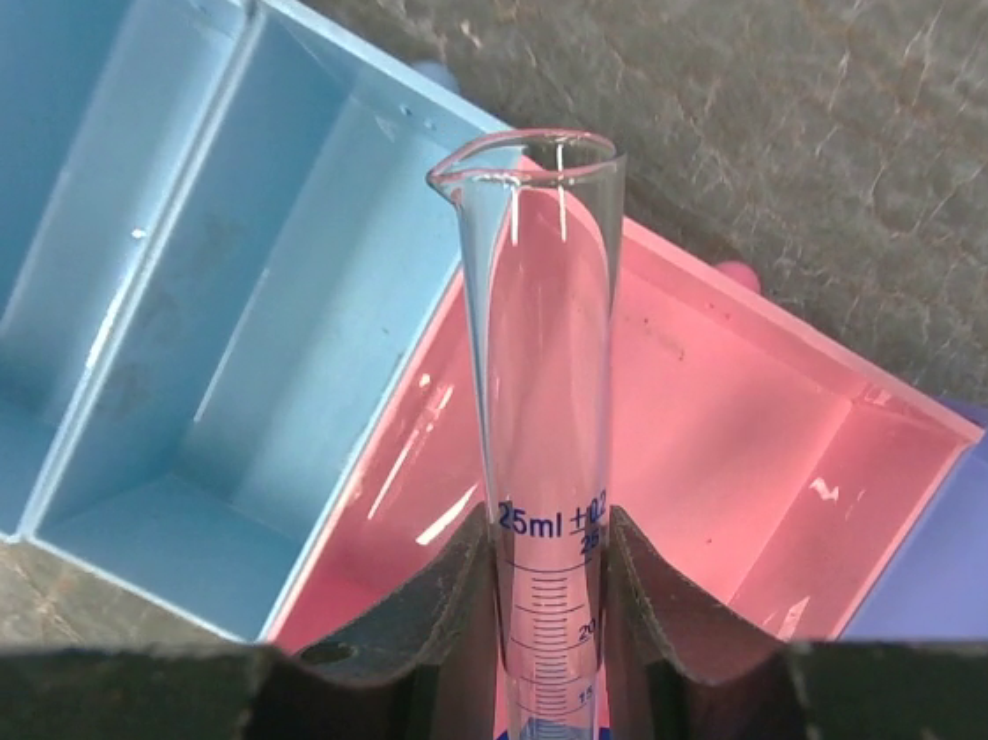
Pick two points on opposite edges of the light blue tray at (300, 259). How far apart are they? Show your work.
Physical size ≈ 16.5 cm
Opposite edges: (129, 584), (390, 61)
Size in pixels = sqrt((390 - 129)^2 + (584 - 61)^2) = 585 px
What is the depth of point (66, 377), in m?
0.26
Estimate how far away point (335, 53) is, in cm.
18.2
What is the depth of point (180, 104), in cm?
23.8
